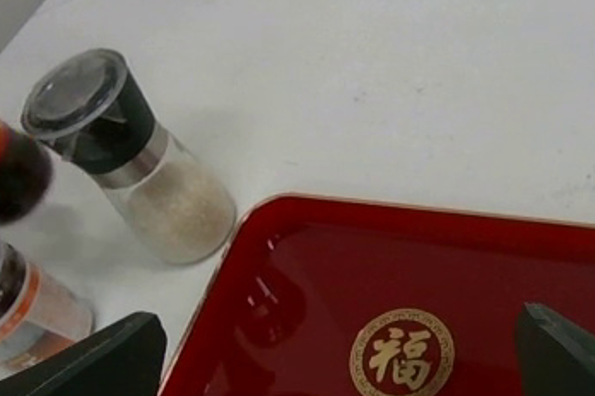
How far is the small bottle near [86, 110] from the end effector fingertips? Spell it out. twenty-four centimetres
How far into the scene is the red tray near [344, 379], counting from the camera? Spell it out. thirty-five centimetres
